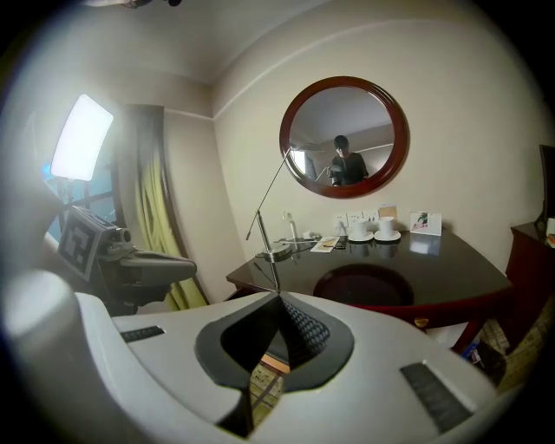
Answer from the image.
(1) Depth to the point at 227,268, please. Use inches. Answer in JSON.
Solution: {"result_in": 49.9}
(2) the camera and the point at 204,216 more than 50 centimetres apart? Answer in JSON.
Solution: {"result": true}
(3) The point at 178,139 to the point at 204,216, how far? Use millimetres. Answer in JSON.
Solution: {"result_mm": 794}
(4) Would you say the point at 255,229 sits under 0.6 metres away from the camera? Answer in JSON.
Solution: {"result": false}
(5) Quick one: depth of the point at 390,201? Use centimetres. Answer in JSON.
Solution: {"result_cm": 59.0}
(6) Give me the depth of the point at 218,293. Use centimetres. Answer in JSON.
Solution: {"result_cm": 114.2}
